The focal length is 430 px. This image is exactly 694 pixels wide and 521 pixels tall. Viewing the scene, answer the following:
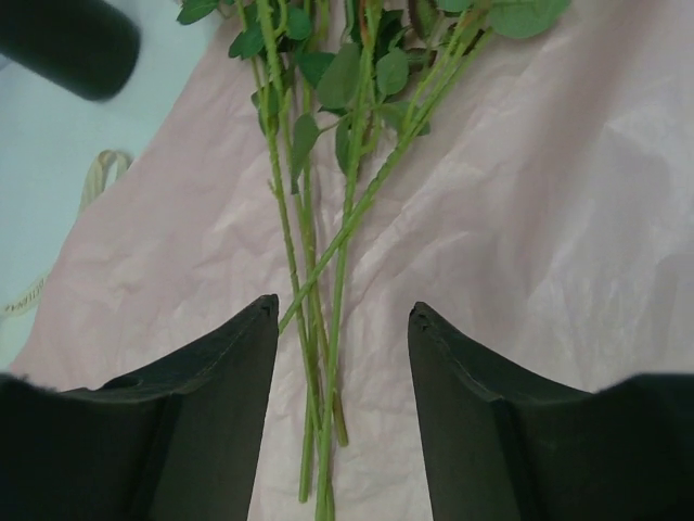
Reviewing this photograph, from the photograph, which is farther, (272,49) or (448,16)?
(272,49)

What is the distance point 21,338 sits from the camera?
454 millimetres

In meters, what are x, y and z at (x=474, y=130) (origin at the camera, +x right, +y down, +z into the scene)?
(0.070, -0.072, 0.236)

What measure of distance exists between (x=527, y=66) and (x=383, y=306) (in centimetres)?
15.2

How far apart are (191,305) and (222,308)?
0.03 metres

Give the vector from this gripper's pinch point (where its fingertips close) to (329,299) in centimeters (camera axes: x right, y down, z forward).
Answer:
(-0.9, 0.6, 11.2)

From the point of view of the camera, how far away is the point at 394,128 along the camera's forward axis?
25.3cm

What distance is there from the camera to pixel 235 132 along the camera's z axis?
335 mm

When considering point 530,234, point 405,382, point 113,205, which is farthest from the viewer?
point 113,205

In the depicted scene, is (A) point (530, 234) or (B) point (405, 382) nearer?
(A) point (530, 234)

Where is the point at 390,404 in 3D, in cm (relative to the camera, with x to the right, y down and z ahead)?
(2.3, 8.0, 23.5)

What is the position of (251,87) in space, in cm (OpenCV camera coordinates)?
(-7.7, -13.6, 33.4)

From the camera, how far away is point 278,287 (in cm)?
28.6

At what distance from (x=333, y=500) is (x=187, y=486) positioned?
0.20m

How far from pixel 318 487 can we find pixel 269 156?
0.21 m

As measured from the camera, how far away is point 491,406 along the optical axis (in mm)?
63

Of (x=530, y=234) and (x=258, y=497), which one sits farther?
(x=258, y=497)

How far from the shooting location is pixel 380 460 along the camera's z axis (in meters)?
0.23

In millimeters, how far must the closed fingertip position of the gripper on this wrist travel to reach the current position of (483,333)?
96

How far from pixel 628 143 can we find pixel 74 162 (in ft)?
1.67

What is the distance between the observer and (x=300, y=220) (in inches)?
10.92

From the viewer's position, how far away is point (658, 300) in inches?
6.99

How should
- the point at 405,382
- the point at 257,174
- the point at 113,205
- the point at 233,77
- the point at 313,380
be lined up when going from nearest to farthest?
1. the point at 405,382
2. the point at 313,380
3. the point at 257,174
4. the point at 233,77
5. the point at 113,205

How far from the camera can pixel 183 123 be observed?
371 mm

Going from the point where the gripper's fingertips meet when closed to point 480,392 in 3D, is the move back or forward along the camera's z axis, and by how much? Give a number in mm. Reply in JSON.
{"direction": "back", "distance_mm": 77}

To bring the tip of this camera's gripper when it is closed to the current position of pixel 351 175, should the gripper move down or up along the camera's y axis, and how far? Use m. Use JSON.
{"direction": "up", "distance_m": 0.067}

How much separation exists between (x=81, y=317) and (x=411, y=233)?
302 millimetres
